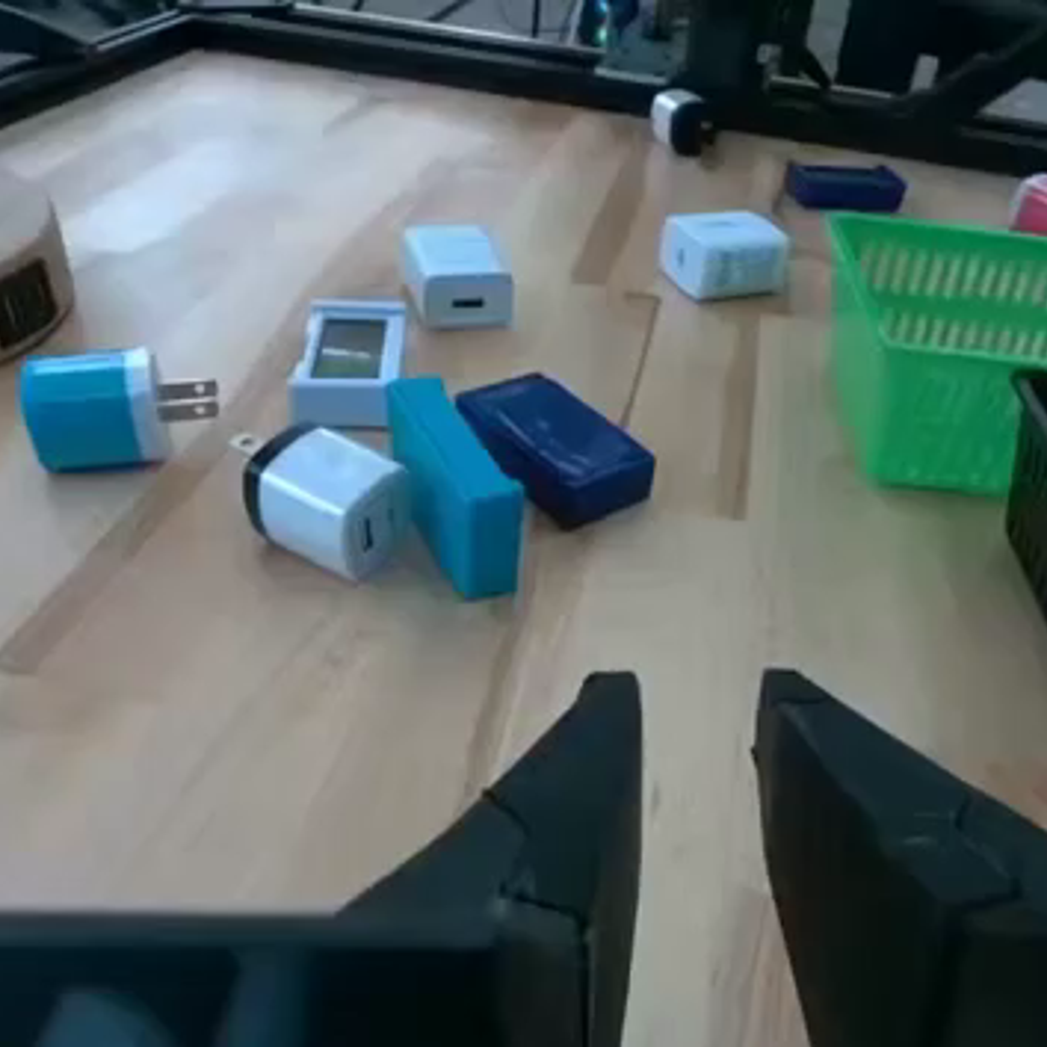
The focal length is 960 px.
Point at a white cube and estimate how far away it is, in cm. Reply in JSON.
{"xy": [720, 249], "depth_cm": 40.9}
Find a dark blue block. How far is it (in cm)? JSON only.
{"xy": [557, 445], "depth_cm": 29.2}
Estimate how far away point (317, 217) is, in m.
0.449
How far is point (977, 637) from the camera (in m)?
0.269
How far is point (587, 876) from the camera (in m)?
0.062
